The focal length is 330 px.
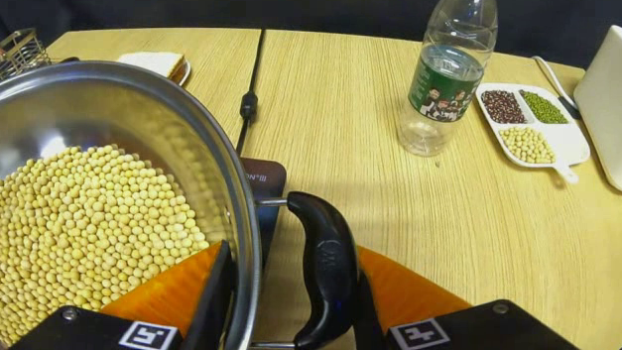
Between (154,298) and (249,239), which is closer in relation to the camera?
(154,298)

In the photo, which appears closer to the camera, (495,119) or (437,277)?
(437,277)

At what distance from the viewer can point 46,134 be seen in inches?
7.33

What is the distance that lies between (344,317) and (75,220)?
187mm

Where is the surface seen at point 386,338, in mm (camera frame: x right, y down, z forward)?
(22, 55, 79)

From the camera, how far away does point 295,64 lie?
17.04 inches

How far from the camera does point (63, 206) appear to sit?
17.8 centimetres

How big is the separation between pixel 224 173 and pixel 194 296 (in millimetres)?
63

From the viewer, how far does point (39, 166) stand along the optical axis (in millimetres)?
186

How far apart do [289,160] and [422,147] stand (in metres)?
0.147

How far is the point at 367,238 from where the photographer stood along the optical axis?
28.8cm

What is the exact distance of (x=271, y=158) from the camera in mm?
332

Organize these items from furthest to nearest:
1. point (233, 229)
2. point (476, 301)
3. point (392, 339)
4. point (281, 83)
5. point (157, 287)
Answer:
point (281, 83), point (476, 301), point (233, 229), point (157, 287), point (392, 339)

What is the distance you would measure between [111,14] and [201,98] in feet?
1.215

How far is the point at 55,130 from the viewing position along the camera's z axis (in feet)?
0.619

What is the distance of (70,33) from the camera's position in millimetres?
471

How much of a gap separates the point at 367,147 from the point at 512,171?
18.6 cm

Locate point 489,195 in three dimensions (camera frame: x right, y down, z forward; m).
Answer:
(0.197, 0.036, 0.314)

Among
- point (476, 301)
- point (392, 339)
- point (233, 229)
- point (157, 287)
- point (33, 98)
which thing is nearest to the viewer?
point (392, 339)

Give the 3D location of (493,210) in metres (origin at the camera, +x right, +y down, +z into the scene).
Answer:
(0.196, 0.054, 0.303)

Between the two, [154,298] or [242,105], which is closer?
[154,298]

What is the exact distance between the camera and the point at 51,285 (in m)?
0.146

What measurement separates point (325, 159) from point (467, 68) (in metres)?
0.176
